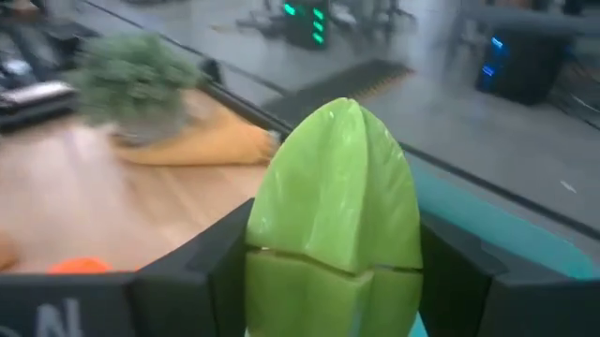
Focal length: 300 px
[INFO] point column 254, row 32 camera depth: 13 ft
[INFO] point column 322, row 54 depth: 11 ft
[INFO] point column 598, row 160 range from camera: 6 ft
[INFO] proximity winner point column 127, row 104 vs point column 265, row 264: point column 265, row 264
